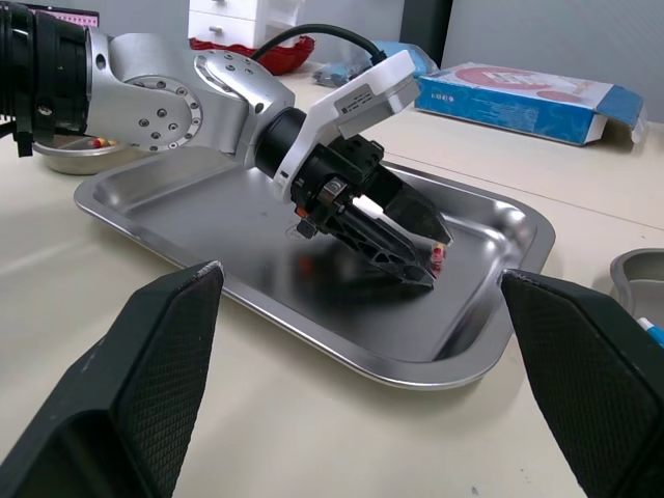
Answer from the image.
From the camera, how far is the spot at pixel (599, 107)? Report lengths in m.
roughly 0.490 m
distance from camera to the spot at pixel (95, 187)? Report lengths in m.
roughly 0.292 m
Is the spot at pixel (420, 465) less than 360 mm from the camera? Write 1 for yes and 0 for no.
1
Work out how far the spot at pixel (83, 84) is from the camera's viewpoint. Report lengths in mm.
roughly 209 mm
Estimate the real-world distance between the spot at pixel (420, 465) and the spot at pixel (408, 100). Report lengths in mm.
roughly 175 mm
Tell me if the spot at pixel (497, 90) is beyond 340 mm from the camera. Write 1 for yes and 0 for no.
1
